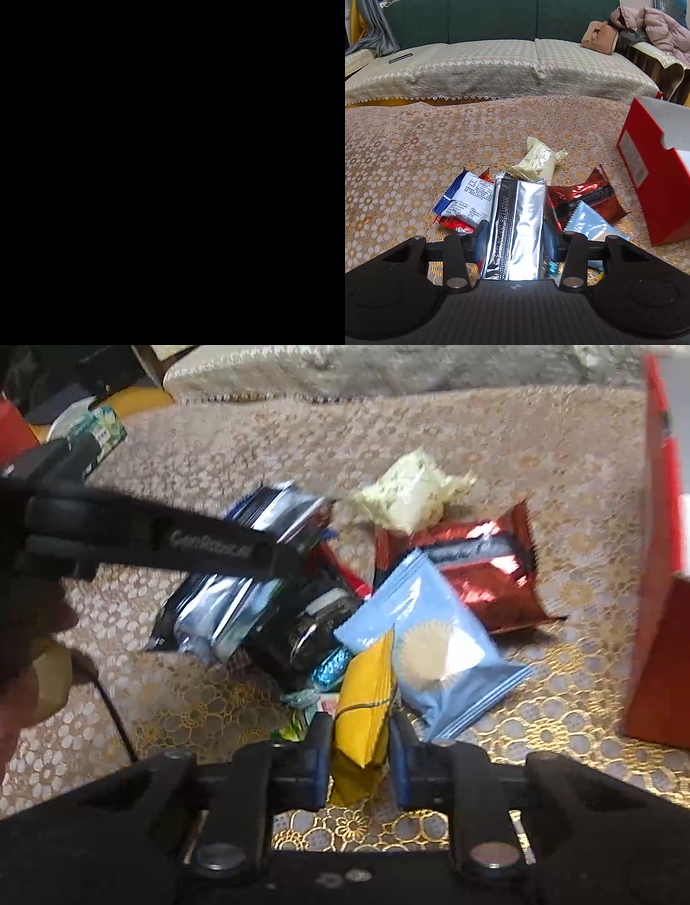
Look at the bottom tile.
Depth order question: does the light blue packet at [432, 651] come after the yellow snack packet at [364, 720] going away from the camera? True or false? True.
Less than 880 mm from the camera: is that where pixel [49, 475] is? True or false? True.
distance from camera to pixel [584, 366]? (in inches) 27.1
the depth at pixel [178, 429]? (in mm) 626
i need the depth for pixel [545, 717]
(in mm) 207
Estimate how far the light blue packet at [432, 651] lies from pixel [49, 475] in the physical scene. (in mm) 468
